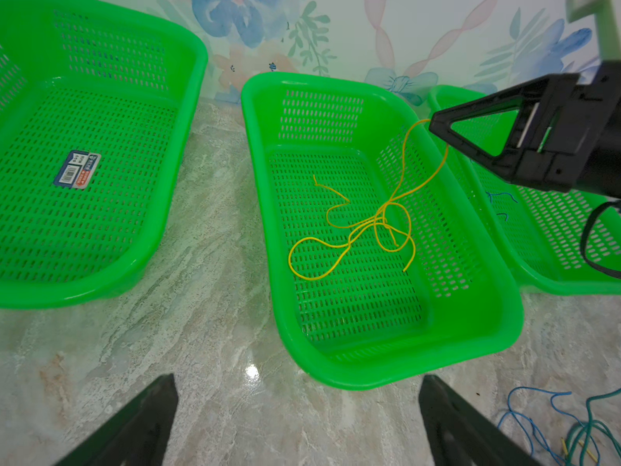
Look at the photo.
**30 centimetres — is the spot at pixel [269, 24] closer than that to the camera? Answer yes or no.**
No

**22 centimetres — is the spot at pixel [594, 341] closer than that to the camera? Answer yes or no.**
No

**20 centimetres — is the spot at pixel [546, 324] closer than that to the camera? Answer yes or no.**
No

